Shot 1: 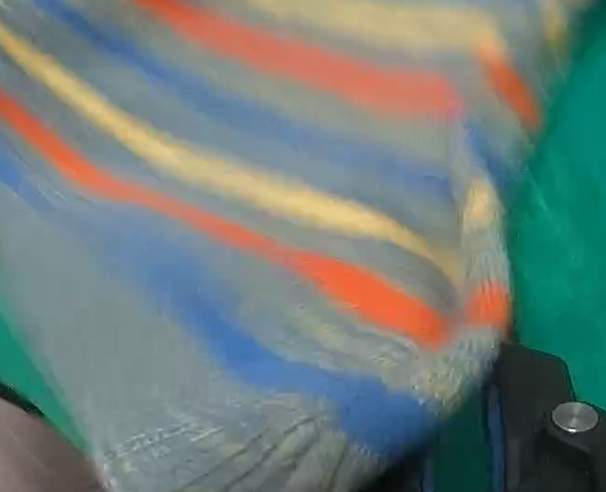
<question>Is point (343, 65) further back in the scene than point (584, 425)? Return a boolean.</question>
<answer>true</answer>
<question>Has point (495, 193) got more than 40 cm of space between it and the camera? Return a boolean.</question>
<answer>false</answer>
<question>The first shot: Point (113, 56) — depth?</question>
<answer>20.8 cm</answer>
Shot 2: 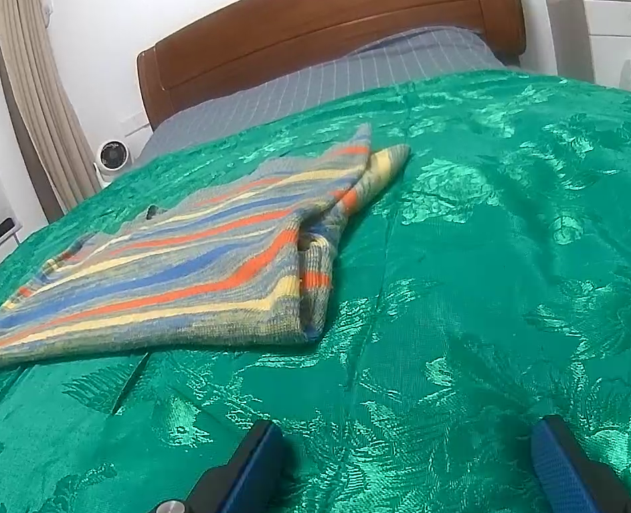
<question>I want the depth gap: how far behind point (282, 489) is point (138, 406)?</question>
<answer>4.8 cm</answer>
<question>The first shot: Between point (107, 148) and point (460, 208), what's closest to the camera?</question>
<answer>point (460, 208)</answer>
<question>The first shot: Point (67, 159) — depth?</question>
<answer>19.4 cm</answer>
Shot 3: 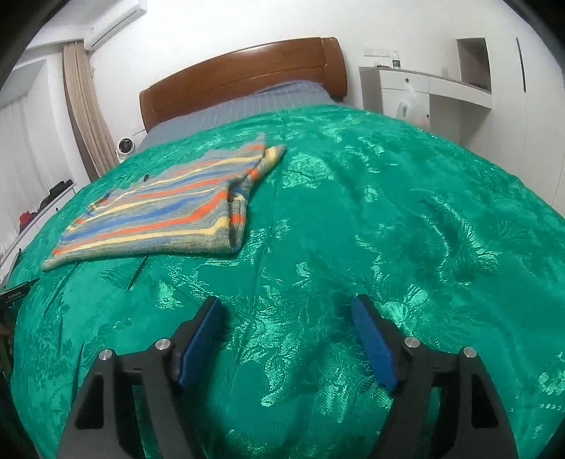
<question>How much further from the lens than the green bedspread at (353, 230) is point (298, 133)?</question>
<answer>24.2 cm</answer>
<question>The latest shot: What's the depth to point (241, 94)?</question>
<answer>137.2 cm</answer>
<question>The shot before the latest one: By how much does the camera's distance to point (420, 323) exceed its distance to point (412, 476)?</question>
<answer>5.0 cm</answer>
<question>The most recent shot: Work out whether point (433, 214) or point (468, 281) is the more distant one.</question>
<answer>point (433, 214)</answer>
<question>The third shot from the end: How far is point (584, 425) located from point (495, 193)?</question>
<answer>8.7 cm</answer>
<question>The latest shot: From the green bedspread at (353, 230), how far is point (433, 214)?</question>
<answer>6.6 cm</answer>
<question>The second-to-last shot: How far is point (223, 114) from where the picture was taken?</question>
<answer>151.5 cm</answer>
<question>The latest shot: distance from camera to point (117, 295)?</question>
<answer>12.1 cm</answer>
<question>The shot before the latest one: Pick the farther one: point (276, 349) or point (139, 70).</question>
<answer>point (139, 70)</answer>
